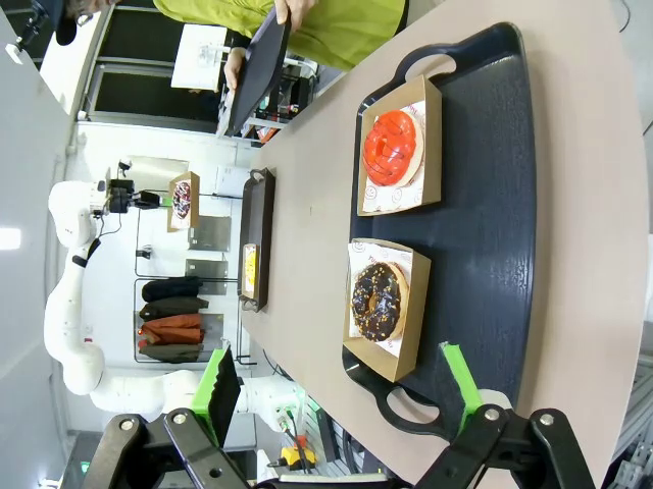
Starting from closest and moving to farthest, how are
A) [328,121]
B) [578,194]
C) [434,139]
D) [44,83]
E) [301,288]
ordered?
[578,194], [434,139], [328,121], [301,288], [44,83]

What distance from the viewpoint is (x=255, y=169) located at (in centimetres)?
115.2

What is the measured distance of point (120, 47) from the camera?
3.980 m

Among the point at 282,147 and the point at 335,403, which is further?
the point at 282,147

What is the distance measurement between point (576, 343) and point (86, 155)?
4.867 metres

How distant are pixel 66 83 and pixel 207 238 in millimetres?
2691

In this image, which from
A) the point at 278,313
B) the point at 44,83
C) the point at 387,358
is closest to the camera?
the point at 387,358

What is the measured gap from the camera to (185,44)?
3.087 meters

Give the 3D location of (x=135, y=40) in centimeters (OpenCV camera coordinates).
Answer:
(-267.1, -294.7, 405.1)

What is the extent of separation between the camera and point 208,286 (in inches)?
168.97

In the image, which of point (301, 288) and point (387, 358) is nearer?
point (387, 358)

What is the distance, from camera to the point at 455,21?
35.7cm

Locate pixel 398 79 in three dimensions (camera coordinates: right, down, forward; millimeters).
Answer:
(87, -213, 419)

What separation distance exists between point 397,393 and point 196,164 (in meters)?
4.431

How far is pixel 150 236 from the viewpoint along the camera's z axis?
4015mm

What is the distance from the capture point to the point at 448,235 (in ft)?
1.195

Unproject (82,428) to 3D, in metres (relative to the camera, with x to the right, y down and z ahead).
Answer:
(-2.940, 2.105, 3.386)

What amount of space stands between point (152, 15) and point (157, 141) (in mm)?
2030

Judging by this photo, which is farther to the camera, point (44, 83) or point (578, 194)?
point (44, 83)

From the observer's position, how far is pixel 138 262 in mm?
3939

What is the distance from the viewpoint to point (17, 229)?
2.463 meters

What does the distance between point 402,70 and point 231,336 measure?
14.274 ft

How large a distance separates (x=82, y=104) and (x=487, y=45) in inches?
201.33
